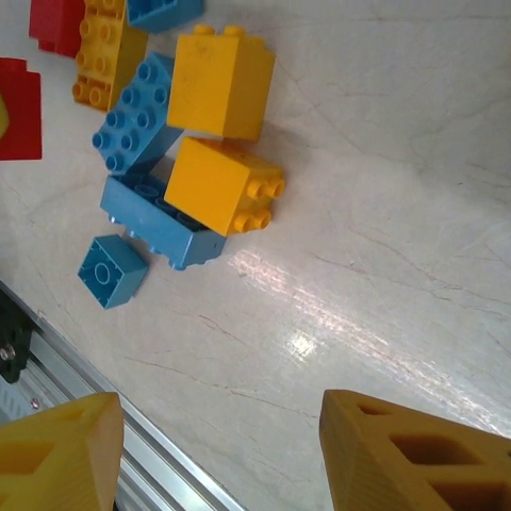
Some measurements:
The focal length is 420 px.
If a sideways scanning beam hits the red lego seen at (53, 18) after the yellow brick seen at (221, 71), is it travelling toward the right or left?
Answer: left
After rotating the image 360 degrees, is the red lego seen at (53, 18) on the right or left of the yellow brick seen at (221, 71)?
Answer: left
